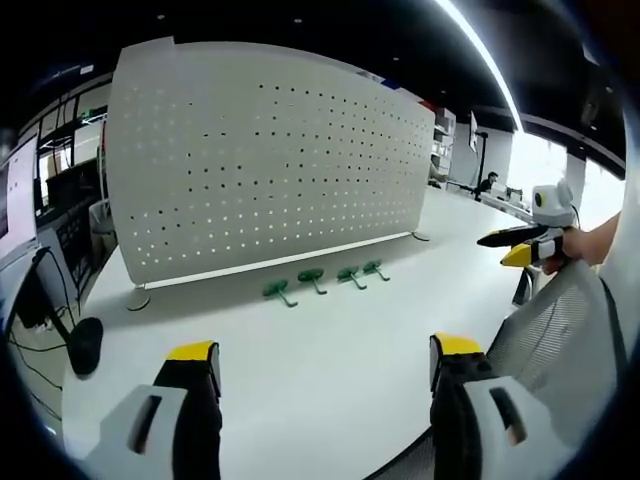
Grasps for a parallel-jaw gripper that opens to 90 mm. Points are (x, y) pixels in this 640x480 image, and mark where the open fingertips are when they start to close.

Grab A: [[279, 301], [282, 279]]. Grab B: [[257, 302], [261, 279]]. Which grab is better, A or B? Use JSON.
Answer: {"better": "A", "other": "misses"}

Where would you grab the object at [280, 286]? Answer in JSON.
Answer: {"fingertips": [[271, 279], [291, 302]]}

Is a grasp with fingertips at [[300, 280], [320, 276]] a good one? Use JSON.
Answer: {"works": false, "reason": "too_narrow"}

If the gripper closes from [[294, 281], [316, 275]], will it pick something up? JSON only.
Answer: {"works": false, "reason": "finger_hits_object"}

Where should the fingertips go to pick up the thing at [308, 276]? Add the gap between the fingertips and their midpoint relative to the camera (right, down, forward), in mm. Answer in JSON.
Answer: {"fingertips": [[290, 280], [329, 275]], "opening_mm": 69, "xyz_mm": [-20, 57, 353]}

